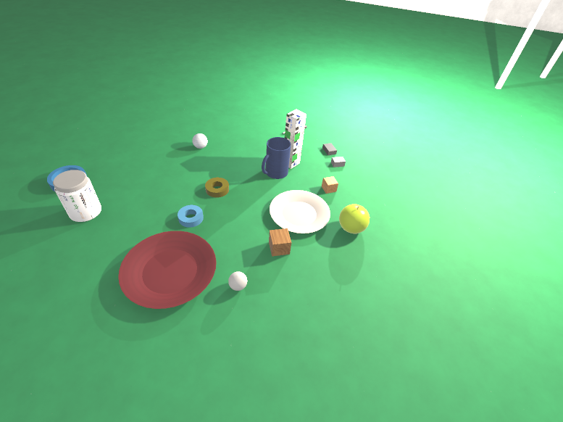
distance the plate at column 167, row 270 to the ball at column 238, row 280:
18.1 centimeters
the surface at column 207, row 16 or the cube at column 280, row 242 farther away:
The surface at column 207, row 16
the plate at column 167, row 270 depth value:
78.7 centimeters
measured distance the cube at column 280, row 242 to the surface at column 298, row 160:
38.3 centimeters
lens-to-ball at column 238, row 280 distance:
73.8 centimeters
the surface at column 282, row 167 distance from viewpoint:
102.9 centimeters
